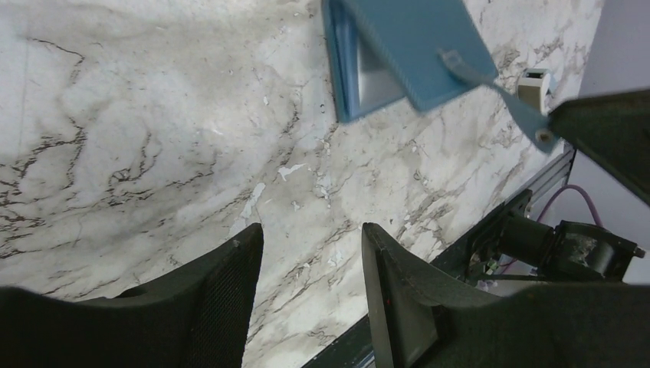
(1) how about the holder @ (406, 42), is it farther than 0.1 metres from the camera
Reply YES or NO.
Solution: YES
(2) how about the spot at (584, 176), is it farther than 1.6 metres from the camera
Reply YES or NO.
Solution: NO
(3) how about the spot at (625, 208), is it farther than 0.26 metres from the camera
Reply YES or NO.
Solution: YES
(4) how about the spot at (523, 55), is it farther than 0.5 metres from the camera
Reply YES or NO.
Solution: NO
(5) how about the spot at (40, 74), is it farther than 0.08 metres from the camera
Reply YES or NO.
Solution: YES
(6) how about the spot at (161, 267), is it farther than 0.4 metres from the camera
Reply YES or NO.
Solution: NO
